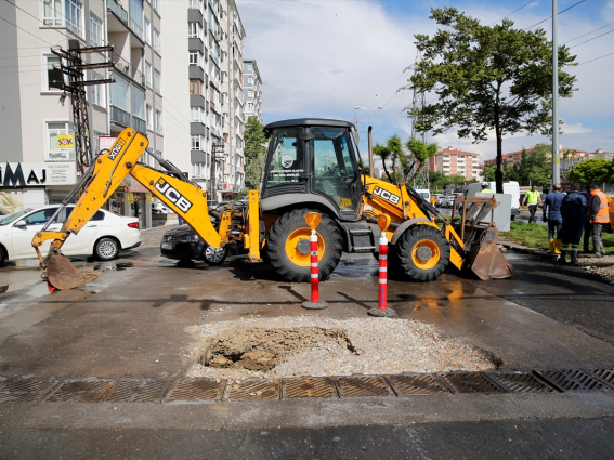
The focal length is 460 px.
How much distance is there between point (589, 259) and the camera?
37.2 feet

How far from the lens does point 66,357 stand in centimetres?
487

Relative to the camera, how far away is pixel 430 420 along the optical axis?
348 centimetres

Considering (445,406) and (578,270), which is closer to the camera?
(445,406)

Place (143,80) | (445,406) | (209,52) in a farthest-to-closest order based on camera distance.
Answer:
(209,52)
(143,80)
(445,406)

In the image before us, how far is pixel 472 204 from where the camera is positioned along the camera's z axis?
999 centimetres

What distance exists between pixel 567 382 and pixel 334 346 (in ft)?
7.47

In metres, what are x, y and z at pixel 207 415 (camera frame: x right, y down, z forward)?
(-0.77, 1.43, 3.56)

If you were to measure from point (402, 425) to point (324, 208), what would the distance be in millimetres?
5871

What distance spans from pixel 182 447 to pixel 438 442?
68.6 inches

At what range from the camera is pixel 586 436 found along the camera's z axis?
3210 mm

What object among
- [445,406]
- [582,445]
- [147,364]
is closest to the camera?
[582,445]

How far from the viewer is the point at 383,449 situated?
10.0 ft

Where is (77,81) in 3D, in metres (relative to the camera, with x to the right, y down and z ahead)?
(-10.09, -6.52, 20.34)

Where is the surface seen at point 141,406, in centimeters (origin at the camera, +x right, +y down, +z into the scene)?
(-134, 143, 374)

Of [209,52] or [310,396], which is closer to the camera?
[310,396]

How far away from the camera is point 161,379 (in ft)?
14.0

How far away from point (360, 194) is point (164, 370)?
5.69 meters

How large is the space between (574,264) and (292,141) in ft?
24.1

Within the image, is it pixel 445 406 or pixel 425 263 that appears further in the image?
pixel 425 263

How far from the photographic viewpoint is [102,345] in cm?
524

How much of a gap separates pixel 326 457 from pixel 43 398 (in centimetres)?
252

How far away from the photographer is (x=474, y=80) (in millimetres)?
18787
